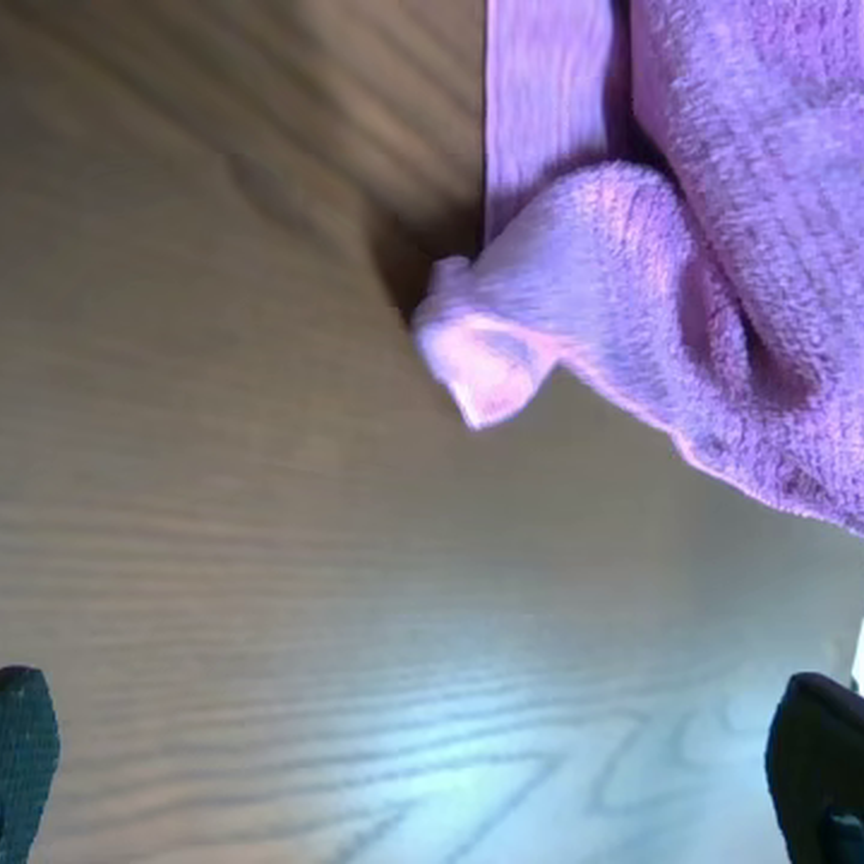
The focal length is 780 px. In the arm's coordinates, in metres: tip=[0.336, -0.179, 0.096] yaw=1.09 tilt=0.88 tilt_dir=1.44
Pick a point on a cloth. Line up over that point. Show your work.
Cloth: pixel (721, 284)
Spot straight below the gripper: (17, 524)
Error right in the image: about 0.199 m
Error up in the image: about 0.052 m
Image right, in the arm's axes = (cos(yaw), sin(yaw)) = (cos(1.09), sin(1.09)) = (0.462, 0.887)
Image up, in the arm's axes = (-sin(yaw), cos(yaw)) = (-0.887, 0.462)
Move = error right * image right + error up * image up = 0.199 * (0.462, 0.887) + 0.052 * (-0.887, 0.462) = (0.046, 0.201) m
Goal = tip + move = (0.336, -0.179) + (0.046, 0.201) = (0.382, 0.022) m
Length of the move = sqrt(0.046^2 + 0.201^2) = 0.206 m
Lined up to begin with (within 0.02 m)? 0.206 >= 0.02, so no
